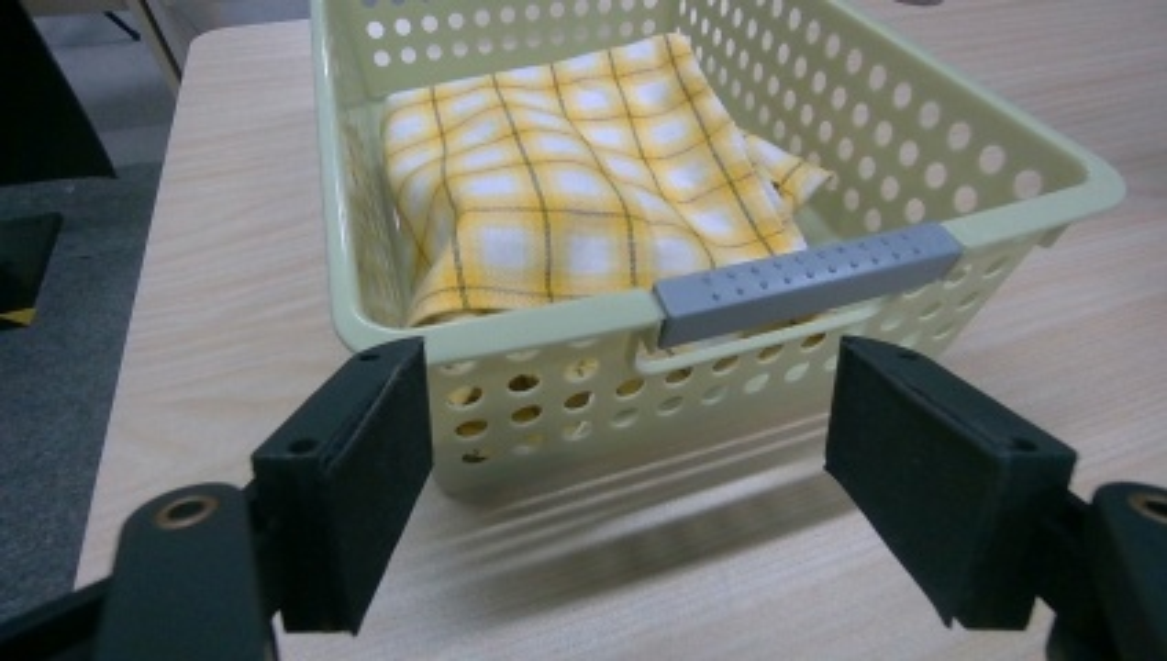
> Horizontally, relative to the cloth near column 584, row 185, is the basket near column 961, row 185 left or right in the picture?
Right.
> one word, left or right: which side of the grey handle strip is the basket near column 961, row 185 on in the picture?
Right.
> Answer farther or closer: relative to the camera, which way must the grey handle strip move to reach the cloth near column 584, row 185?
Farther.
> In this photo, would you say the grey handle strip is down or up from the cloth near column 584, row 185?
Down.
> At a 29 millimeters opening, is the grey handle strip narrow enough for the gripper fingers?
Yes.
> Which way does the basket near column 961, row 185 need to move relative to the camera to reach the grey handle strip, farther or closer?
Closer.
